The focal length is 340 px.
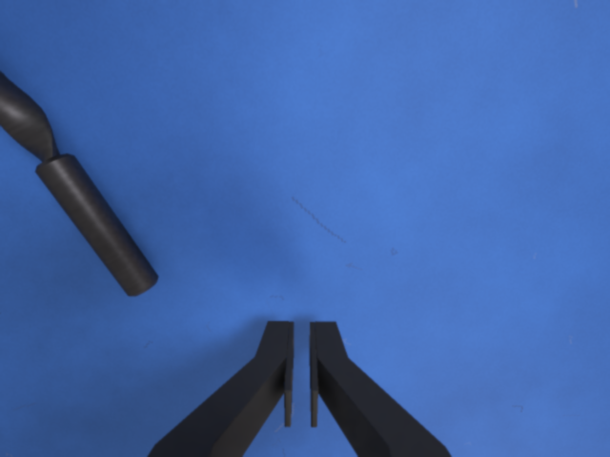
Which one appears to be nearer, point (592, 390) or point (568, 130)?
point (568, 130)

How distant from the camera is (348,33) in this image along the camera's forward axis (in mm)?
101

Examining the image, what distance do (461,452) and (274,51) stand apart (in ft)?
0.619

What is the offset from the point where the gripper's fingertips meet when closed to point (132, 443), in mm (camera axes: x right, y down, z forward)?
(-74, 56, 30)

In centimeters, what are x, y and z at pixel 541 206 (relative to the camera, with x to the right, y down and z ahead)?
(8.5, -0.8, 12.1)

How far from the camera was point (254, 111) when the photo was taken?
0.107 metres

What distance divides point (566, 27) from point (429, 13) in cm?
4.3

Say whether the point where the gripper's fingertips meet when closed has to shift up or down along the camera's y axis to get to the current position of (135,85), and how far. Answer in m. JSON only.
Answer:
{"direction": "up", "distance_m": 0.082}

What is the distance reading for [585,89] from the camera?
0.358ft

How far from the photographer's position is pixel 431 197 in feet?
0.389

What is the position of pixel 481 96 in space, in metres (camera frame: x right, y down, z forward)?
(0.057, -0.042, 0.108)

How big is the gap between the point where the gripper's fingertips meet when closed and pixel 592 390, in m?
0.138

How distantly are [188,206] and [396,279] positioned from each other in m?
0.080

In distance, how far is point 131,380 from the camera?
0.451 feet

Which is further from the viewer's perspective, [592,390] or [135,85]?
[592,390]

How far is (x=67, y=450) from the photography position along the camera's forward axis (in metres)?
0.148

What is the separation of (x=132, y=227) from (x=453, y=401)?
5.92 inches

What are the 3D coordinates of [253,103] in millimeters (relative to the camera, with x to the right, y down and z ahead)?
(-16, -39, 106)

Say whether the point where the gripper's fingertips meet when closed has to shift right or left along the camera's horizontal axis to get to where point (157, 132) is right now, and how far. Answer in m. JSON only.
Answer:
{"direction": "left", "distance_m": 0.046}

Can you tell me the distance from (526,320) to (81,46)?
18.4cm

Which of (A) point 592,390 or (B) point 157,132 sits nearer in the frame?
(B) point 157,132

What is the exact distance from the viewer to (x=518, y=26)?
0.102 meters

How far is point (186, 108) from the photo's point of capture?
0.346 feet

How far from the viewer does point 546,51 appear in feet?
0.345

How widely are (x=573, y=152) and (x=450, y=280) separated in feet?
0.197
